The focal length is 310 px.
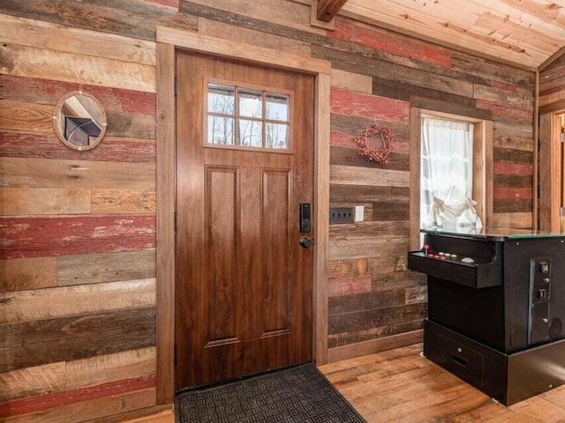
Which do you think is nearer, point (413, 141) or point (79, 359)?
point (79, 359)

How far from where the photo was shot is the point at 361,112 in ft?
8.11

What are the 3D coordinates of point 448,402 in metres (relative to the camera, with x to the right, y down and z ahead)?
(1.05, 1.20, 1.94)

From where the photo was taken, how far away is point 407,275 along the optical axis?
2697mm

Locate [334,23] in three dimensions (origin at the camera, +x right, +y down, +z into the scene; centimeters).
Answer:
(39, -142, 233)

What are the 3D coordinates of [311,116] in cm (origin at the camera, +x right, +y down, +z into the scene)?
(22, -72, 234)

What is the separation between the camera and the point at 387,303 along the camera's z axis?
103 inches

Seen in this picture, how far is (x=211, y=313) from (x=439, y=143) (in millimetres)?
2500

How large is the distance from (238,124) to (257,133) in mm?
143

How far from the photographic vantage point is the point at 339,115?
239 centimetres

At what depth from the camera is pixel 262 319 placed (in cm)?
225

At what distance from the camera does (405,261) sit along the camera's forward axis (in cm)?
268

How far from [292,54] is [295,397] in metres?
2.34

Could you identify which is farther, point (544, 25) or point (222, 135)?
point (544, 25)

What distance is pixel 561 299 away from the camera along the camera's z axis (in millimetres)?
2160

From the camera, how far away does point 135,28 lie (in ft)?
6.05

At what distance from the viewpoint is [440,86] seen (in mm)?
2783

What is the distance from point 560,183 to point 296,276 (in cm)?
308

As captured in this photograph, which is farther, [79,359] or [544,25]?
[544,25]

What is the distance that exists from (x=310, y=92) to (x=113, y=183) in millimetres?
1501

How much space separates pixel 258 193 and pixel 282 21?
4.04 ft
